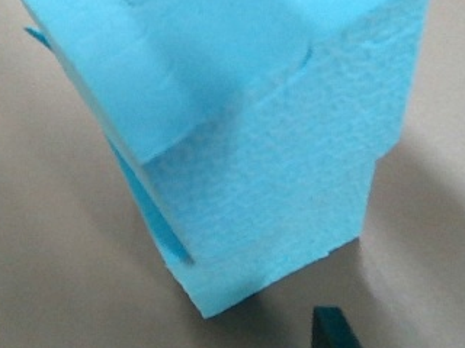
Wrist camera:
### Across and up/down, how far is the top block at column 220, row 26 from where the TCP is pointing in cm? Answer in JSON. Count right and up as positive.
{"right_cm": 1.5, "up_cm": 8.2}

